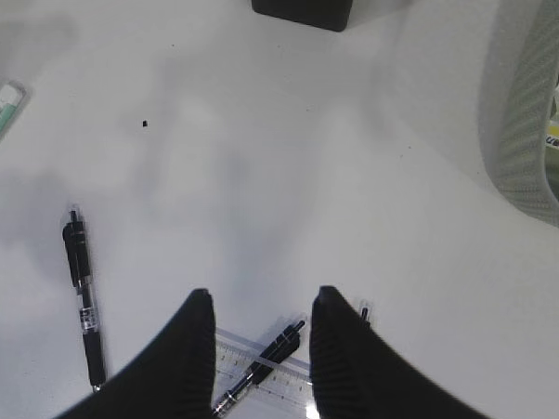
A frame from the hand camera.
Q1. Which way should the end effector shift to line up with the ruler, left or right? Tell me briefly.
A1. Should be right.

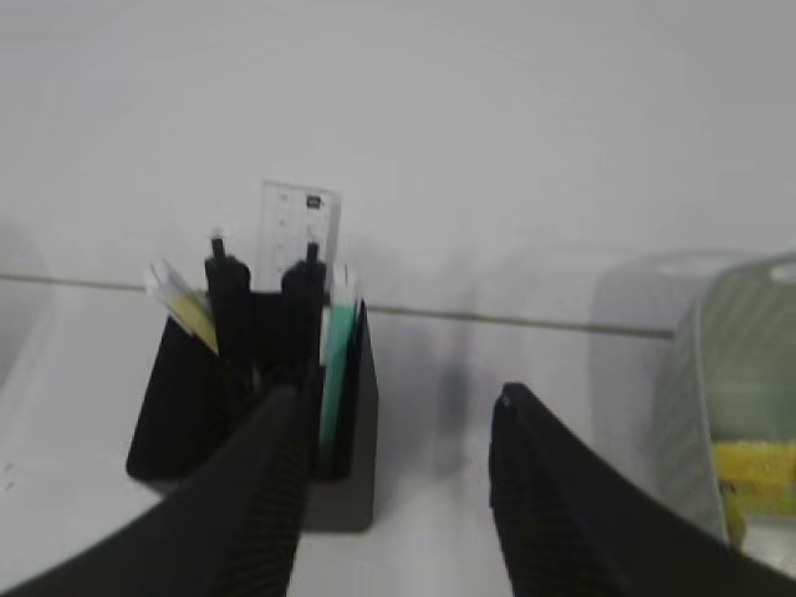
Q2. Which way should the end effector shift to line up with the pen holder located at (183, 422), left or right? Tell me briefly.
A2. Should be left.

